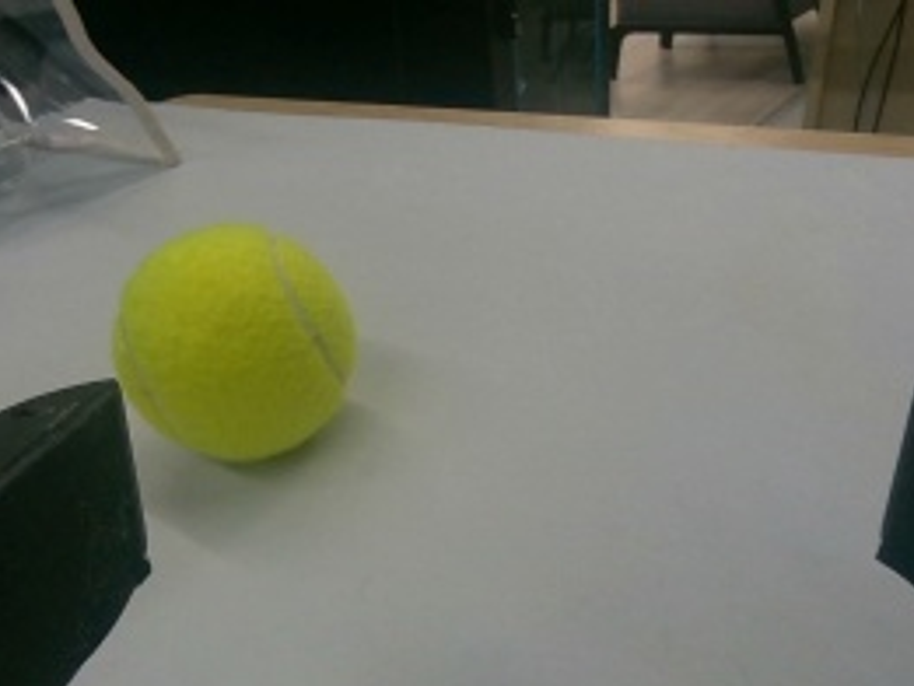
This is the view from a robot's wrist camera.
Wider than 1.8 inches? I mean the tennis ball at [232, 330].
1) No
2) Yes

2

